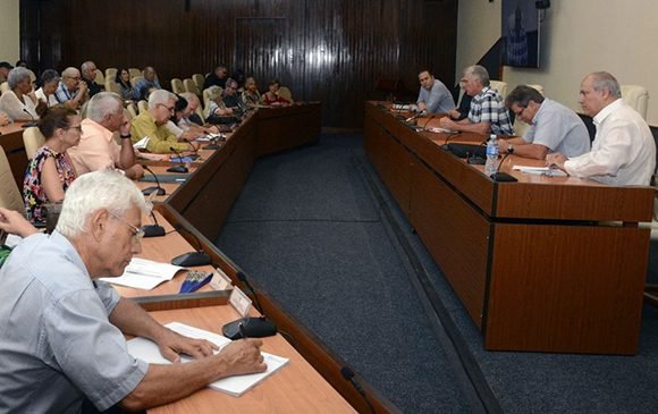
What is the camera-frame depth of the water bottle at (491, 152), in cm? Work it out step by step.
Opposite edges: (492, 134), (490, 176)
Physical size across the view ~ 22.4 cm
Size in the image = sqrt((492 - 490)**2 + (176 - 134)**2) = 42 px
Focal length ~ 710 px
Distance = focal length * physical size / size in the image = 710 * 22.4 / 42 = 378.7 cm
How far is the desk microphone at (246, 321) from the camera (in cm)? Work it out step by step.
Opposite edges: (240, 271), (240, 339)
Physical size across the view ~ 17.5 cm
Size in the image = 339 - 271 = 68 px
Distance = focal length * physical size / size in the image = 710 * 17.5 / 68 = 182.7 cm
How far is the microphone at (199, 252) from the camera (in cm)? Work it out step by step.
Opposite edges: (180, 224), (180, 266)
Physical size across the view ~ 14.4 cm
Size in the image = 266 - 224 = 42 px
Distance = focal length * physical size / size in the image = 710 * 14.4 / 42 = 243.4 cm
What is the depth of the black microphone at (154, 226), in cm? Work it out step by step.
Opposite edges: (153, 210), (153, 237)
Physical size across the view ~ 10.5 cm
Size in the image = 237 - 210 = 27 px
Distance = focal length * physical size / size in the image = 710 * 10.5 / 27 = 276.1 cm
